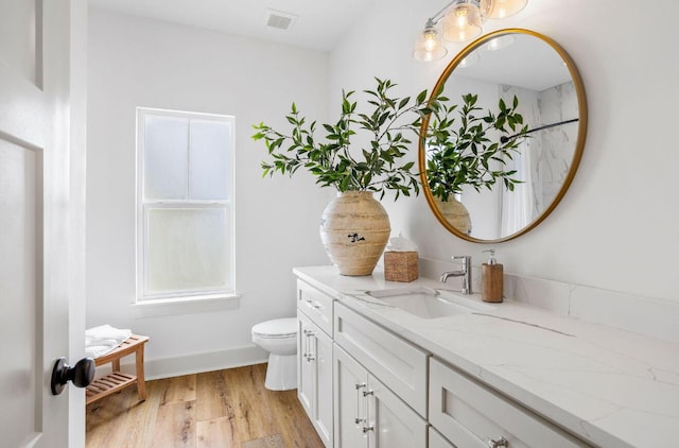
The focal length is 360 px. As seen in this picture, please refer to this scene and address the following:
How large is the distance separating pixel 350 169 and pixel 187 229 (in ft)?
5.43

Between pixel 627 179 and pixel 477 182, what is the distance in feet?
1.92

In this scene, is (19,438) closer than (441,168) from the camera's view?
Yes

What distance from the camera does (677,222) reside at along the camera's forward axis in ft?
3.02

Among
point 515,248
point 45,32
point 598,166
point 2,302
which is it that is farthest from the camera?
point 515,248

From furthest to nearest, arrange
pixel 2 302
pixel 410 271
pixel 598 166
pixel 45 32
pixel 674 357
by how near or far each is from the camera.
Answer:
pixel 410 271 > pixel 598 166 > pixel 674 357 > pixel 45 32 > pixel 2 302

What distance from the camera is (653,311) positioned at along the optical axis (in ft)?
3.12

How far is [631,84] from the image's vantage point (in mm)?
1015

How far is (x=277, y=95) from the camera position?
3031 mm

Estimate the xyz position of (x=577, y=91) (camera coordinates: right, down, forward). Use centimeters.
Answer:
(75, -42, 114)

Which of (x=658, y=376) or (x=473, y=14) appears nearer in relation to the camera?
(x=658, y=376)

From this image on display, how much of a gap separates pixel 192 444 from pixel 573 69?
7.73 feet

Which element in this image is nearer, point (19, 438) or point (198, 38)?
point (19, 438)

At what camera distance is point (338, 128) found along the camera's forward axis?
181 centimetres

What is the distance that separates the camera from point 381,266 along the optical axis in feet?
7.51

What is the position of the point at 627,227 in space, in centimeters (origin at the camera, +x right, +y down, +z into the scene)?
(82, 1, 103)

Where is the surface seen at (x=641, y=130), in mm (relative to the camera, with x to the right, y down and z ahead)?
(826, -257, 993)

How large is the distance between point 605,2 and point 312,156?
1.27 meters

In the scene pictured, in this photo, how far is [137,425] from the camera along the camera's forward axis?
2.08 metres

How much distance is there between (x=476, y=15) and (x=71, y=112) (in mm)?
1500

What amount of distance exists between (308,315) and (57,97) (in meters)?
1.50

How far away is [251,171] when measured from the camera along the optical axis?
9.71 feet

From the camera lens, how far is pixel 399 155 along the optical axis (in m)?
1.74
